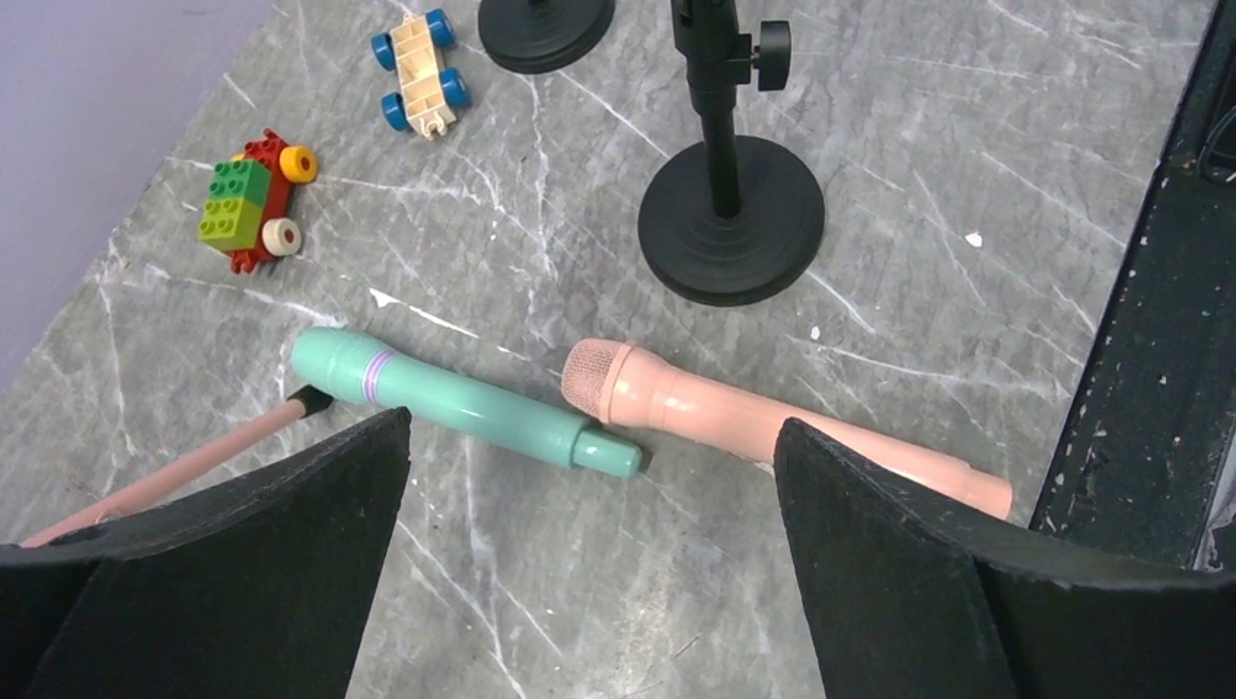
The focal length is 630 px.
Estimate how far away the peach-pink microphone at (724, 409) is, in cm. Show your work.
True span ≈ 22.6 cm
Endpoints: (564, 370), (995, 476)
Apparent span = √((995 - 564)² + (476 - 370)²) = 444 px
Depth = focal length · true span / apparent span = 630 · 22.6 / 444 = 32.1 cm
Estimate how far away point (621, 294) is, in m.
0.405
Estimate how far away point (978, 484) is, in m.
0.300
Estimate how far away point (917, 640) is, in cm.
7.9
